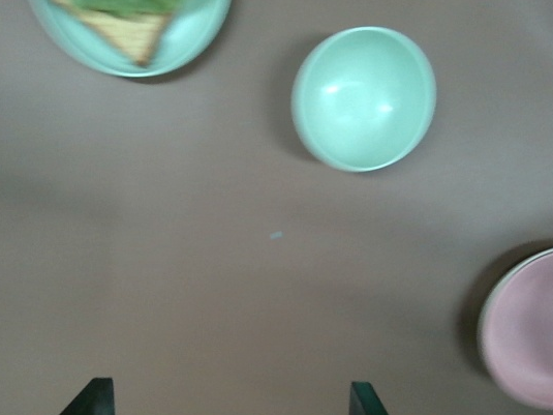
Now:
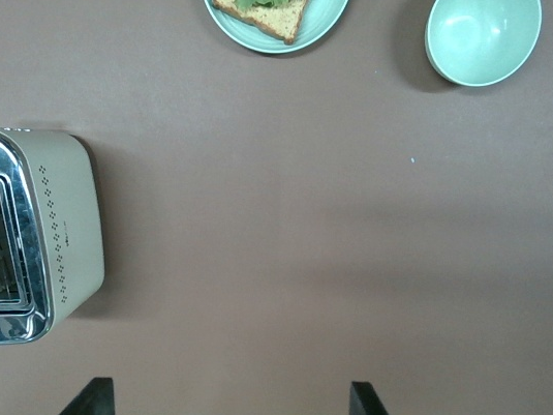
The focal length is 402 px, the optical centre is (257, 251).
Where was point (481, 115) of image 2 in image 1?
[361, 200]
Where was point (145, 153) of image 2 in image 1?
out of view
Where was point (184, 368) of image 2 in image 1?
out of view
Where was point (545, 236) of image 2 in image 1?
[414, 349]
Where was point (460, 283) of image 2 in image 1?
[313, 384]
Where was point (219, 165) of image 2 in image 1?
[41, 195]
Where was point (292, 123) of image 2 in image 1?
[135, 163]
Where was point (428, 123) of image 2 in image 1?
[299, 197]
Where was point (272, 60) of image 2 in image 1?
[119, 82]
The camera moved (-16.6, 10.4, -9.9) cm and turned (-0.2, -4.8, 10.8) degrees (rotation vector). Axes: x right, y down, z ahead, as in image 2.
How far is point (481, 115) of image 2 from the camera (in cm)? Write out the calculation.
Same point in image 1: (361, 200)
Lens distortion: small
With the camera's turn undone = (361, 200) rotated by (0.2, 4.8, -10.8) degrees = (386, 175)
Disparity in x = 386 − 481 = -95 px
Pixels from centre = 386 − 257 = 129 px
Depth = (focal length × move right − pixels from centre × move ahead) / disparity = (402 × (-16.6) − 129 × (-9.9)) / (-95) = (-6673.2 − (-1277.1)) / (-95) = -5396.1 / (-95) = 56.8 cm
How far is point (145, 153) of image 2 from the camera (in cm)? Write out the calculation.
Same point in image 1: out of view, so can't triangulate
Estimated depth ≈ 58.5 cm
